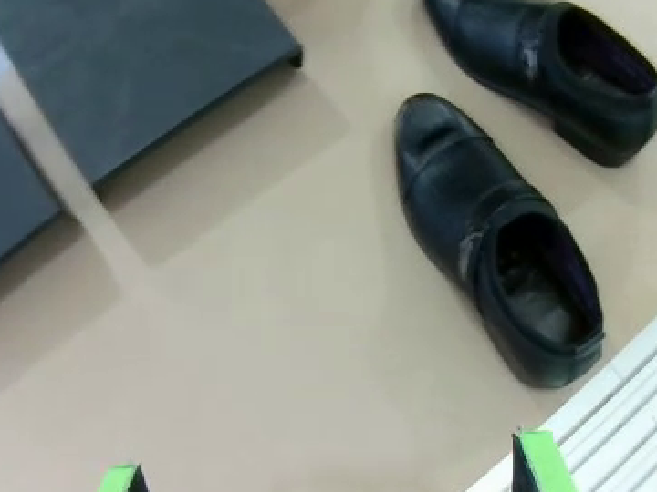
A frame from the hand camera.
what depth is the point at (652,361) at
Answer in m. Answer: 0.636 meters
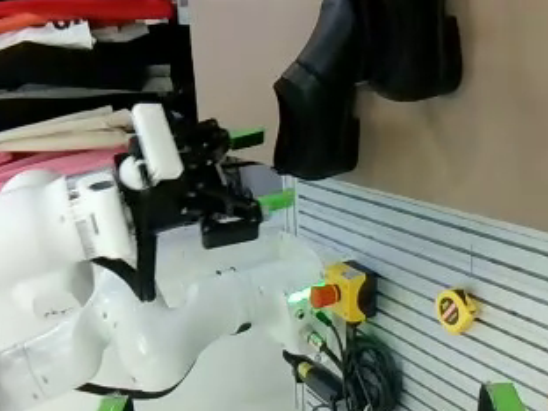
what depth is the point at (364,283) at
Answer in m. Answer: 1.014 meters
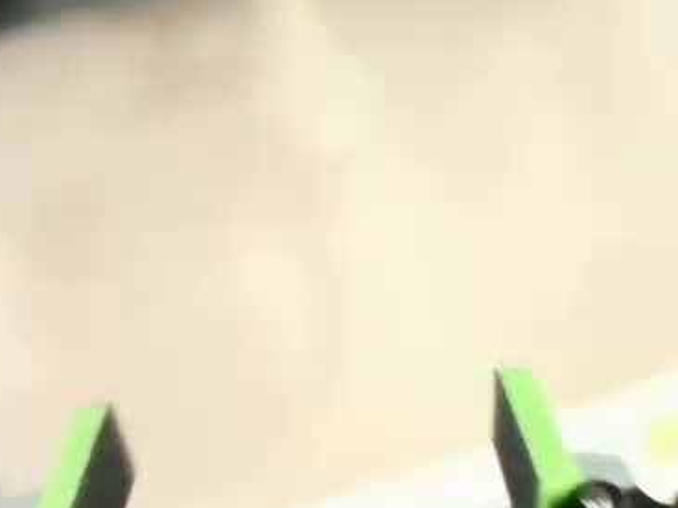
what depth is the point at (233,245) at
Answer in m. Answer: 0.400 meters
